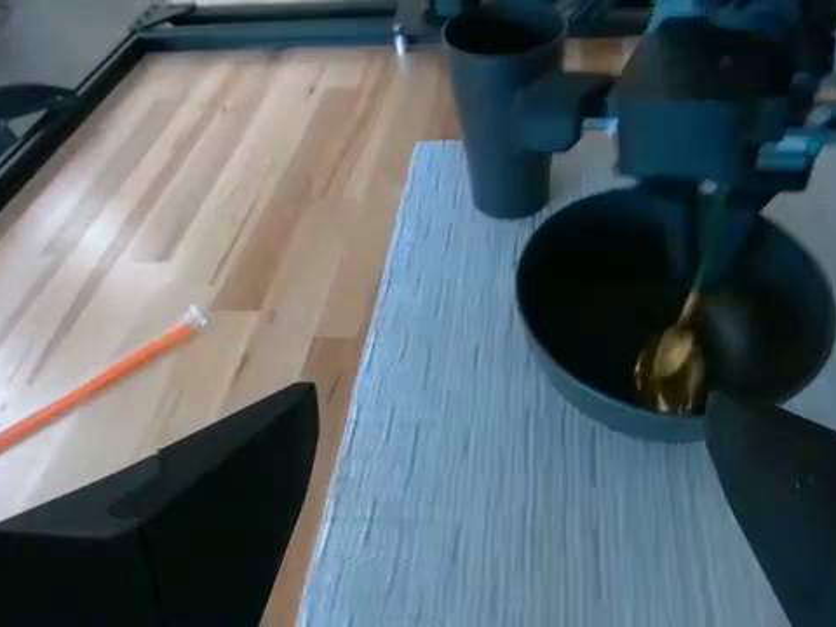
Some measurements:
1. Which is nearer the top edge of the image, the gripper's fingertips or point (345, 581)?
the gripper's fingertips
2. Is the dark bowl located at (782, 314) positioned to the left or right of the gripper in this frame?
right
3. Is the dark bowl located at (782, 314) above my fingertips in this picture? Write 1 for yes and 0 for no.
1
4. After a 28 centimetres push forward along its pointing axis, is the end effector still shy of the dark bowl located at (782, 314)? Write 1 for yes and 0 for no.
0
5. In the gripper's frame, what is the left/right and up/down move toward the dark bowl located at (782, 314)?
right: 14.8 centimetres, down: 4.1 centimetres
